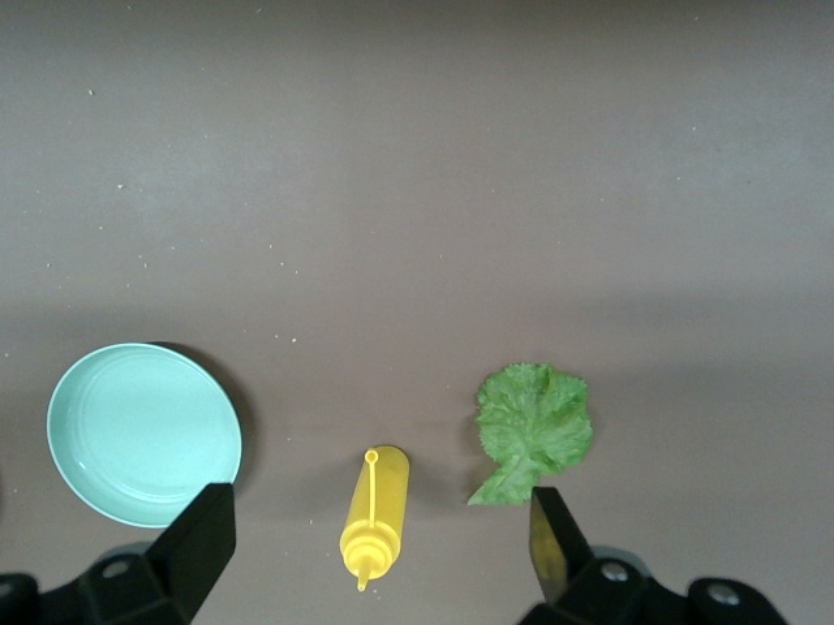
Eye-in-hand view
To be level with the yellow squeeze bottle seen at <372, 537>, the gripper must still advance 20.3cm.
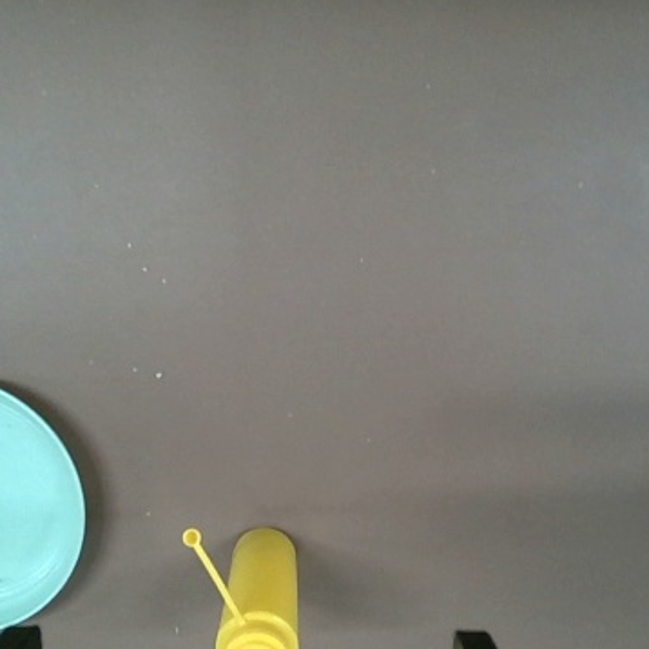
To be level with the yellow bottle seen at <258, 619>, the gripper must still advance 22.4cm.
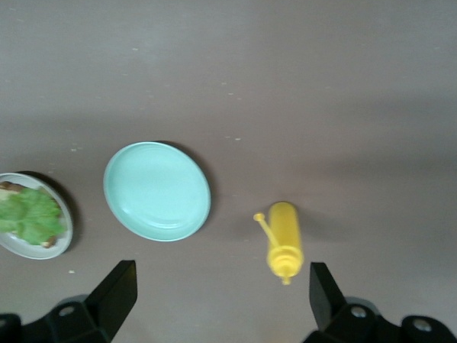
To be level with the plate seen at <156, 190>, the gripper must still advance 39.3cm.
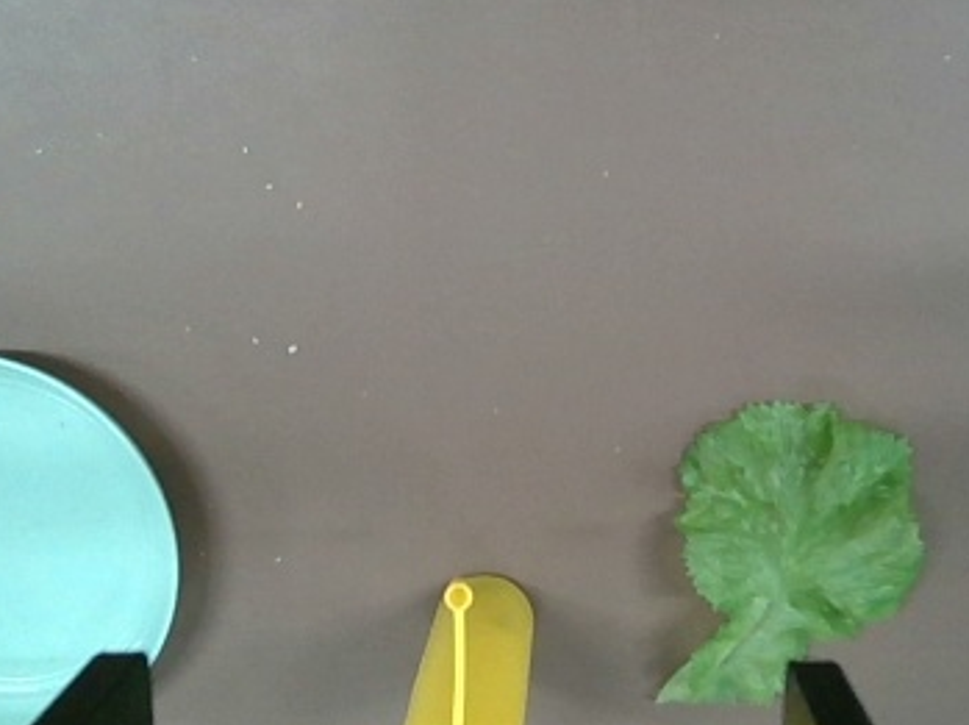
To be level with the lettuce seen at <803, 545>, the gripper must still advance 33.1cm.
